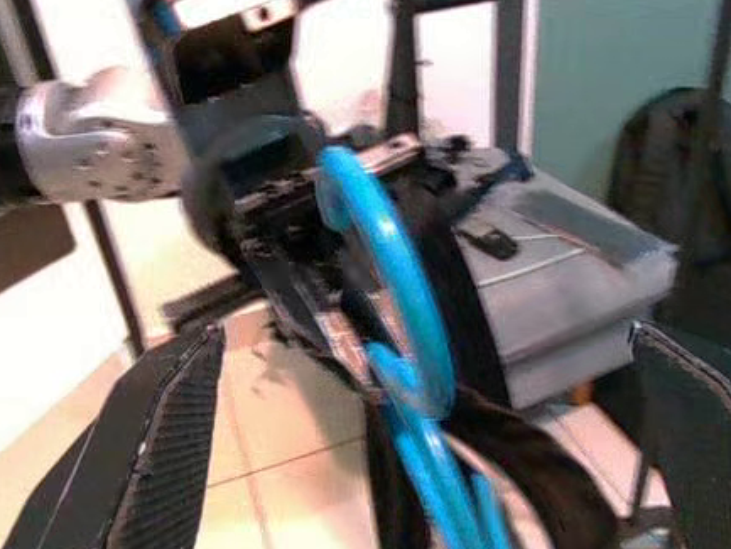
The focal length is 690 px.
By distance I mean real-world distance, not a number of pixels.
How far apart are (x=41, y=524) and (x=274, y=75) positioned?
180mm

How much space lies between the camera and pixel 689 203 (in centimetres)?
74.2

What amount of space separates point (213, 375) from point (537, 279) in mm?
931

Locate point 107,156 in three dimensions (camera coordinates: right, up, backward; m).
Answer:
(-0.116, 0.053, -0.303)

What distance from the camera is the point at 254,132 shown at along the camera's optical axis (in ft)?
0.752

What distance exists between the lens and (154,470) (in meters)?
0.080

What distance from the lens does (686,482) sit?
0.093 meters

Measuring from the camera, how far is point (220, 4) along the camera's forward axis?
19.6 centimetres

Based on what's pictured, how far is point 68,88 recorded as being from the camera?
30.9cm

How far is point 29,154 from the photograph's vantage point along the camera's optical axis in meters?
0.308

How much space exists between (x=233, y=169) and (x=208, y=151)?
0.011 meters

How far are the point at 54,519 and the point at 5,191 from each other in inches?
11.64

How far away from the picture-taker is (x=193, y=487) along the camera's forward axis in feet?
0.299

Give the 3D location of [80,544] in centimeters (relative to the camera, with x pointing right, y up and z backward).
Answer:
(-2.8, -2.7, -6.8)

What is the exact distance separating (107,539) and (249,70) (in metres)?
0.176

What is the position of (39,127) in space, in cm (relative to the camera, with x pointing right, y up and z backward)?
(-14.7, 6.7, -30.3)

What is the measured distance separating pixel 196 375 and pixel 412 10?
1.513ft

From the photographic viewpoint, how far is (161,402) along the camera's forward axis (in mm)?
84
